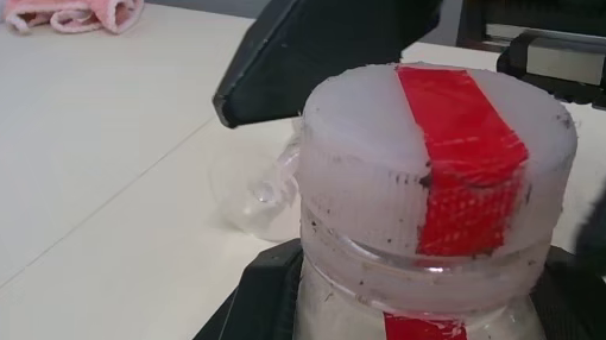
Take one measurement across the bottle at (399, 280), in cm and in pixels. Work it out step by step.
Real size ≈ 3.4 cm
Opposite edges: (302, 277), (531, 286)
Apparent size = √((531 - 302)² + (286 - 277)²) = 229 px
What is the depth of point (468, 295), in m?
0.06
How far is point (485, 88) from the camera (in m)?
0.07
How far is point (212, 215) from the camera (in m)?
0.33
